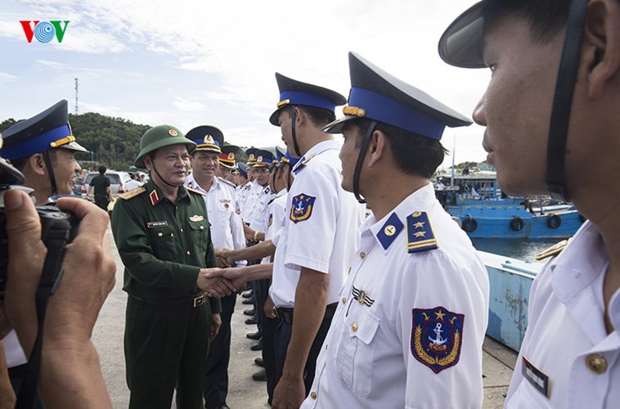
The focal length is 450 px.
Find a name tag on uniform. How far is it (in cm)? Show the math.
Location: (535, 377)
Edges: (523, 361), (548, 397)
Size in pixels = √((548 - 523)² + (397 - 361)²) = 44 px
Physical size ≈ 7.1 cm
Depth = focal length · physical size / size in pixels = 450 · 7.1 / 44 = 72.6 cm
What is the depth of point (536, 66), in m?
0.68
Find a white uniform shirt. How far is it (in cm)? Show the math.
Location: (316, 225)
Edges: (292, 305), (333, 141)
Size in pixels = √((333 - 292)² + (305 - 141)²) = 169 px
Physical size ≈ 54.0 cm
Depth = focal length · physical size / size in pixels = 450 · 54.0 / 169 = 143.8 cm
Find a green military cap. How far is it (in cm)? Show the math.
Location: (161, 141)
Edges: (140, 148), (182, 134)
Size in pixels = √((182 - 140)² + (148 - 134)²) = 44 px
Physical size ≈ 19.7 cm
Depth = focal length · physical size / size in pixels = 450 · 19.7 / 44 = 201.5 cm
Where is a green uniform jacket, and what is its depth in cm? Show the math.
Location: (163, 244)
Edges: (143, 186), (212, 312)
Size in pixels = √((212 - 143)² + (312 - 186)²) = 144 px
Physical size ≈ 56.3 cm
Depth = focal length · physical size / size in pixels = 450 · 56.3 / 144 = 175.9 cm
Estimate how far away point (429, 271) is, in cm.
93.9
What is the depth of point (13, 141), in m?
1.56
